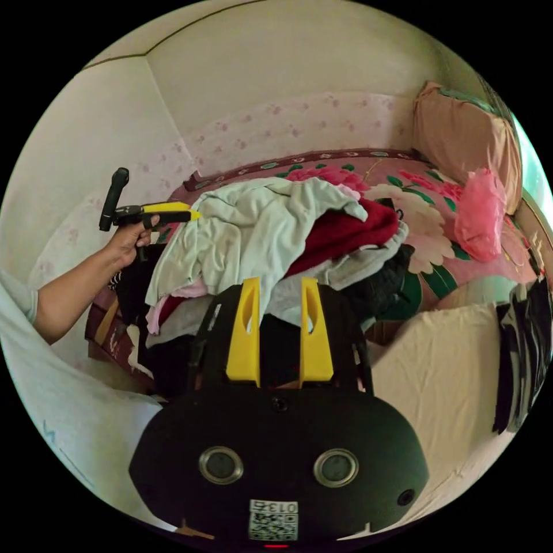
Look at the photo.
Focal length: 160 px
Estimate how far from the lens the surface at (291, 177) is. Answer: 39.6in
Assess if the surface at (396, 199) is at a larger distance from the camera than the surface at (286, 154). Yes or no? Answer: no
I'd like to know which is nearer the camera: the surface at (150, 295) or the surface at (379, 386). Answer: the surface at (379, 386)
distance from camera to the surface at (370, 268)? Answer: 9.3in
